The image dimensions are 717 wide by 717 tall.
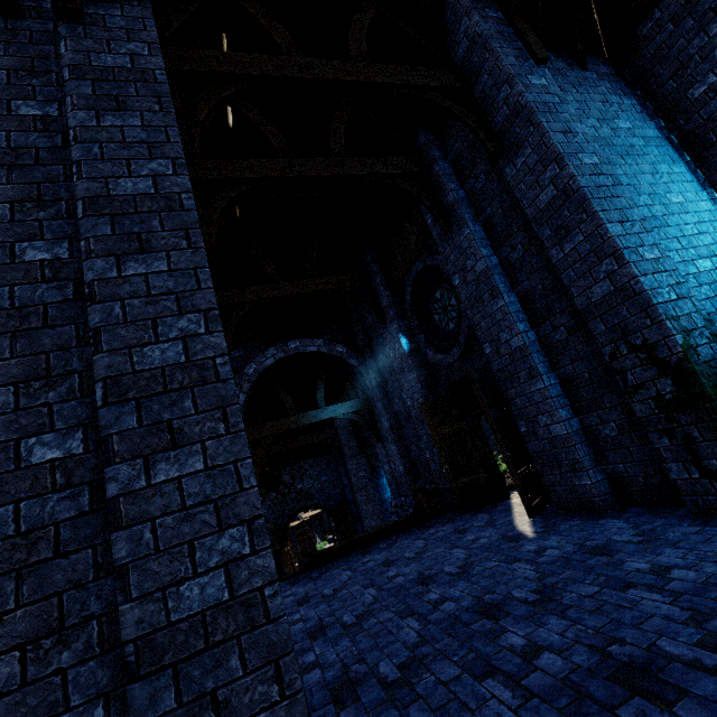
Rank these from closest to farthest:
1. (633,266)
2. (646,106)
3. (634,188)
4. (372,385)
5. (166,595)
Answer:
(166,595), (633,266), (634,188), (646,106), (372,385)

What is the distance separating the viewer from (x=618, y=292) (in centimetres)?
426

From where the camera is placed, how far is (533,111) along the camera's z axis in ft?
15.8

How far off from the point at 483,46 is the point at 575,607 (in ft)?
23.4

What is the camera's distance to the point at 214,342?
2.57 metres

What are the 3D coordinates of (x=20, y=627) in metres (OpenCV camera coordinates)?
(-1.89, 1.51, 2.00)

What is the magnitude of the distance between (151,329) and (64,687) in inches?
81.7

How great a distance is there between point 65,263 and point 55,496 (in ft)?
5.71

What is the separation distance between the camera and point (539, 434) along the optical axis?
5.86m

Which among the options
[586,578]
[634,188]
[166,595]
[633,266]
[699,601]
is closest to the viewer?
[166,595]

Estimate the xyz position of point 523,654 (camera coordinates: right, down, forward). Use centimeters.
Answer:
(122, 219, 265)

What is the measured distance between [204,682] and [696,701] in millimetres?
2557

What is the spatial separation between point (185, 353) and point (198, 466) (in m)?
0.78

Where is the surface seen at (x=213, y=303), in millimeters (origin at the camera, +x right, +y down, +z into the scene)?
(-1084, -414, 2678)

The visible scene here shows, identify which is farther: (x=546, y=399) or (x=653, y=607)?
(x=546, y=399)

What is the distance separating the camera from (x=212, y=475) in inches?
88.9

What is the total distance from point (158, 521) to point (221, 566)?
452 mm

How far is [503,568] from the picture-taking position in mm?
4336

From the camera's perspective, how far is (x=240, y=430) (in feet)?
7.86

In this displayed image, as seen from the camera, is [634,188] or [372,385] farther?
[372,385]

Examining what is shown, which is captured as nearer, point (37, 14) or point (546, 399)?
point (37, 14)

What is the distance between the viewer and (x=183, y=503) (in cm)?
216

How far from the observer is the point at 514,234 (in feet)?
19.2
